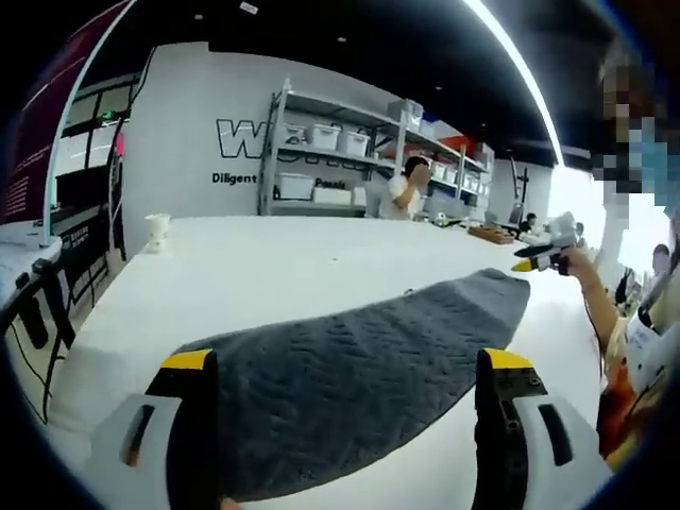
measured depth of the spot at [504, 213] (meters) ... 5.13
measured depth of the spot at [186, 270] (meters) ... 0.35
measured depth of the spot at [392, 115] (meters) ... 2.75
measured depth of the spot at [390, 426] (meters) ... 0.13
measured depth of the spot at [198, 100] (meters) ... 1.67
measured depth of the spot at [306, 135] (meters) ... 2.11
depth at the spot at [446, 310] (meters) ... 0.32
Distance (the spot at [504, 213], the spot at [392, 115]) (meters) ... 4.59
